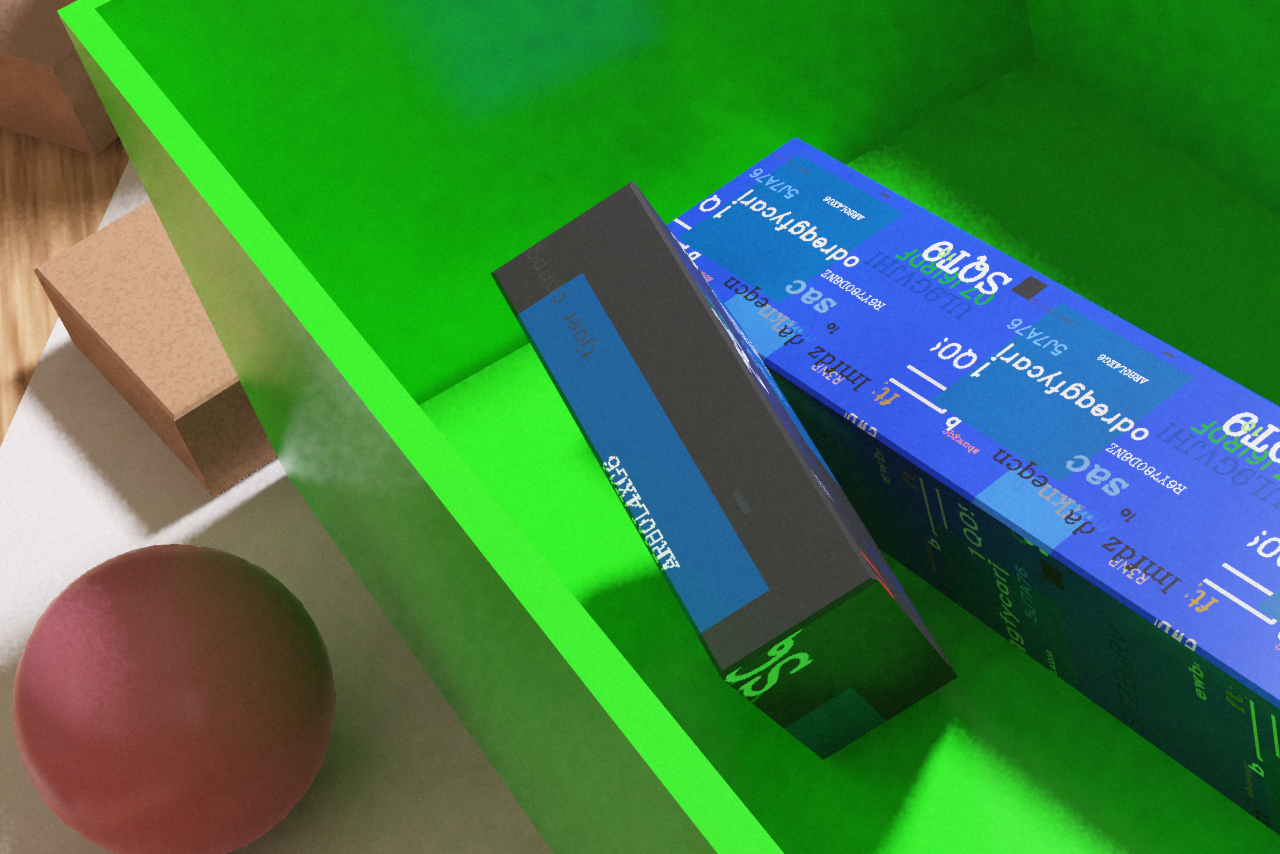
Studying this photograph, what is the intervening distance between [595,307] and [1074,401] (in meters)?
0.090

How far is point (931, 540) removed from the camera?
42.7cm

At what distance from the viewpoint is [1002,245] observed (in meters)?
0.505

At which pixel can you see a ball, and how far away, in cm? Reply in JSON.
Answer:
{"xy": [173, 702], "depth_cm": 40.4}

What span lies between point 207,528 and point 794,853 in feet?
0.540

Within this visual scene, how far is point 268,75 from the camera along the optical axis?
45.7cm

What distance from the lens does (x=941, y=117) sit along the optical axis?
1.779 feet

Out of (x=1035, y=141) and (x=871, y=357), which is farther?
(x=1035, y=141)

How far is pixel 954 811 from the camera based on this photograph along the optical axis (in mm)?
403

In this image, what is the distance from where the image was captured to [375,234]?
0.488m

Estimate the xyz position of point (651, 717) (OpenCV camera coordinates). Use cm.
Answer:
(0.1, 3.4, 27.8)

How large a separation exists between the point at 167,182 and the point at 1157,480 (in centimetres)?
17.6

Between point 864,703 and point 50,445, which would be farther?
point 50,445

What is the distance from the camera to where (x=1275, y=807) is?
37.8cm

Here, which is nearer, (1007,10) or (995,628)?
(995,628)

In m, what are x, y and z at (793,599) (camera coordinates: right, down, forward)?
(0.023, 0.025, 0.355)

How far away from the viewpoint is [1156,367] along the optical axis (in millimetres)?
415

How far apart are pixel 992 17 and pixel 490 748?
0.213 meters
